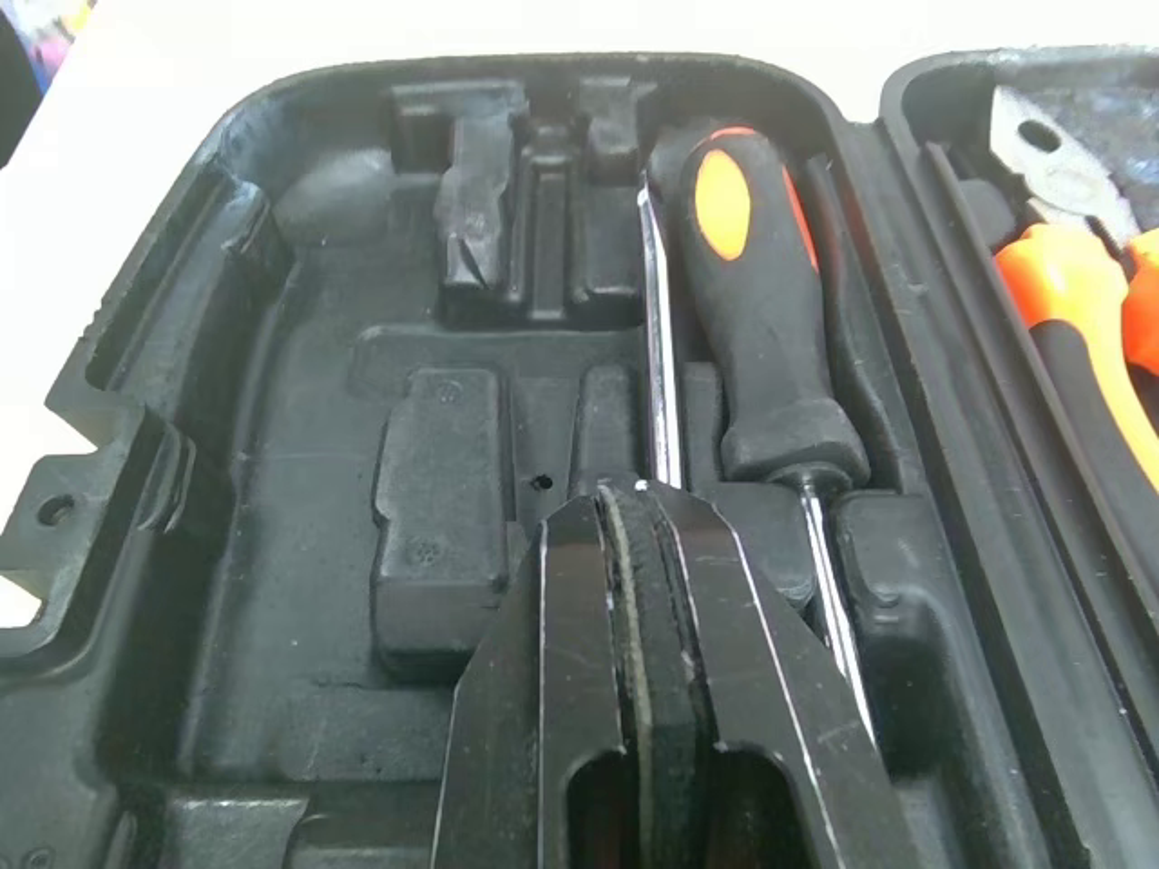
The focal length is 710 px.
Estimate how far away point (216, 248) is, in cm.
14.3
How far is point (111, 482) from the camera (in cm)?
10.8
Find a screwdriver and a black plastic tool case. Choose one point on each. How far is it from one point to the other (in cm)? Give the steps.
Screwdriver: at (754, 281), depth ~ 13.1 cm
Black plastic tool case: at (355, 361), depth ~ 14.7 cm
Difference across the image ~ 8.0 cm
Depth difference = 14.7 - 13.1 = 1.6 cm
Total distance = sqrt(difference across the image**2 + depth difference**2) = sqrt(8.0**2 + 1.6**2) = 8.2 cm
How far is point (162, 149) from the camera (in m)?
0.210
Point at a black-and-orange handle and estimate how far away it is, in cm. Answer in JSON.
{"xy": [1069, 288], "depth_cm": 12.3}
